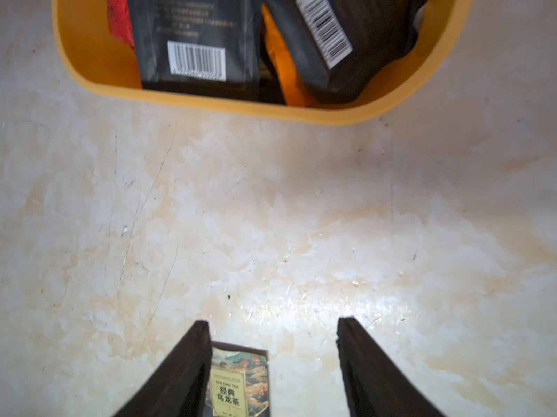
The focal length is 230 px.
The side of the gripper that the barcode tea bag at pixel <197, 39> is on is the left.
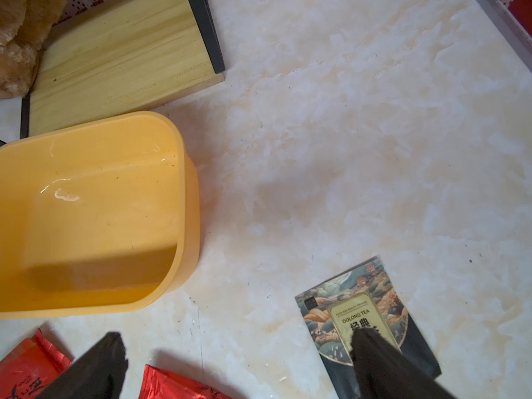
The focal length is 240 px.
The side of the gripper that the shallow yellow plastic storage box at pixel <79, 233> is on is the left.
